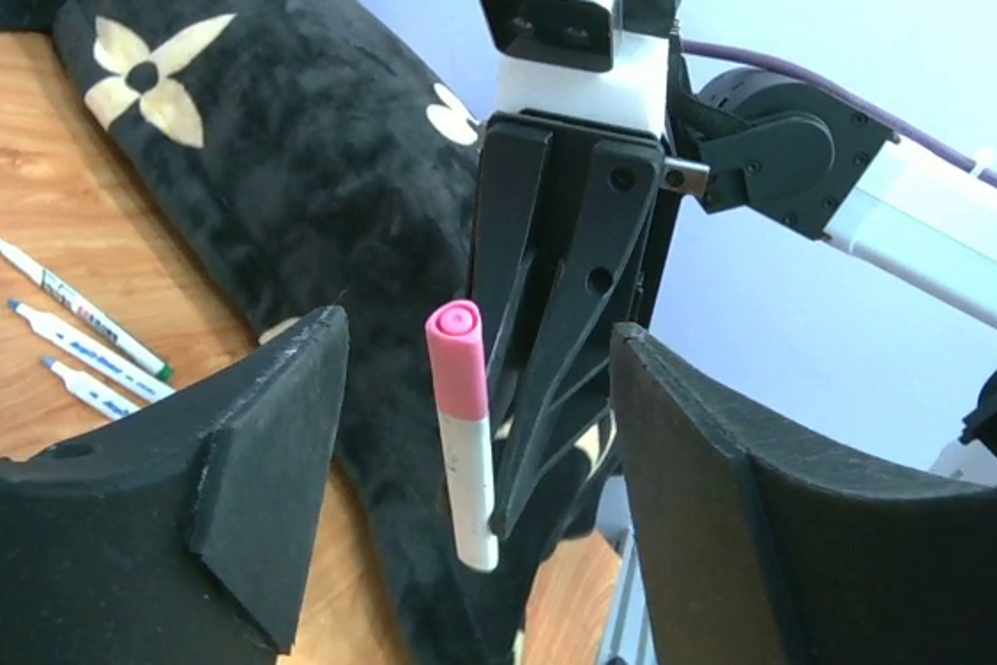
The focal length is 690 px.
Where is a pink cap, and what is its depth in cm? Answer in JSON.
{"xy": [455, 338], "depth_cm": 14.6}
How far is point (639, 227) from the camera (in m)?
0.216
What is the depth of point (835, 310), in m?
0.690
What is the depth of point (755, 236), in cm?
70.6
